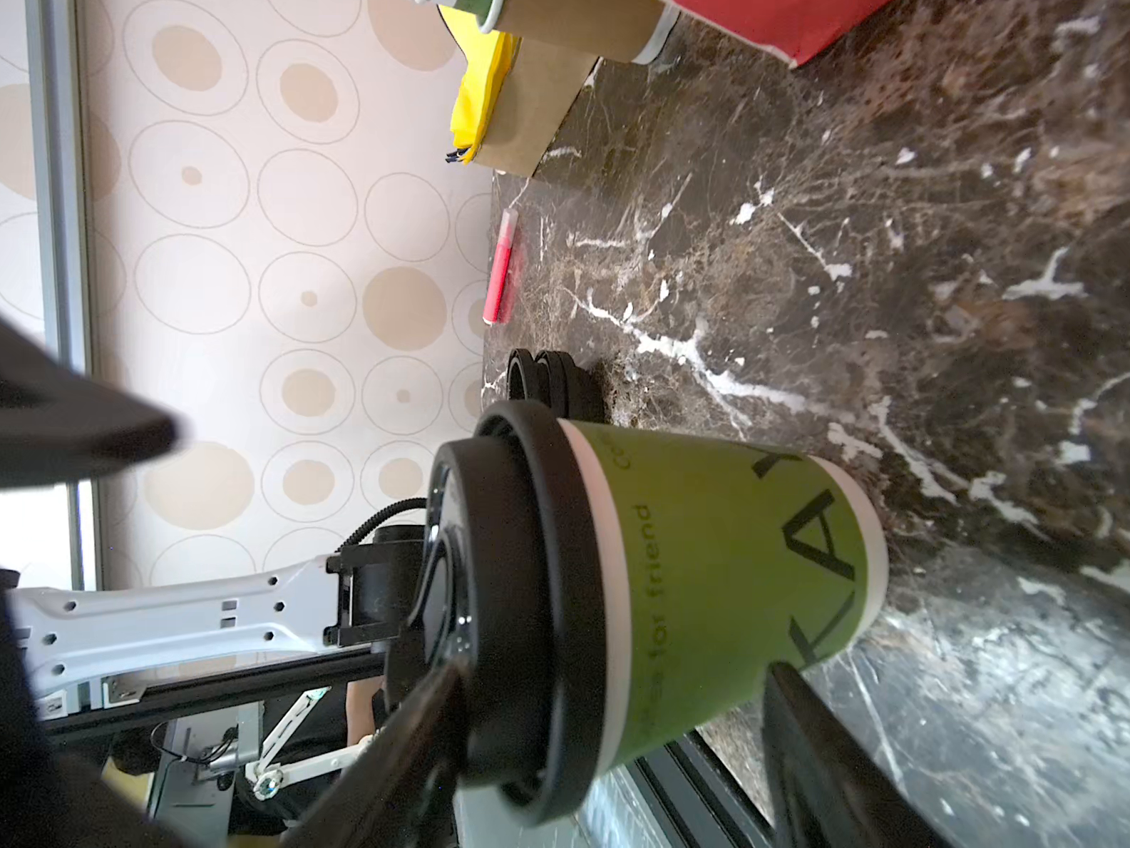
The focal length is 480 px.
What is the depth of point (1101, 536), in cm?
10.2
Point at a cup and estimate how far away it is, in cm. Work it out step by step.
Location: (641, 564)
Endpoints: (524, 402), (712, 717)
Apparent span = sqrt((712 - 524)**2 + (717 - 402)**2) = 367 px
True span ~ 7.9 cm
Depth = focal length * true span / apparent span = 480 * 7.9 / 367 = 10.3 cm
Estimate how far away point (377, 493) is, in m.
0.675
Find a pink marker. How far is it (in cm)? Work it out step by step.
Location: (508, 216)
Endpoints: (488, 324), (511, 208)
Apparent span = sqrt((511 - 488)**2 + (324 - 208)**2) = 118 px
True span ~ 13.0 cm
Depth = focal length * true span / apparent span = 480 * 13.0 / 118 = 52.9 cm
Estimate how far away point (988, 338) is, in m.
0.121
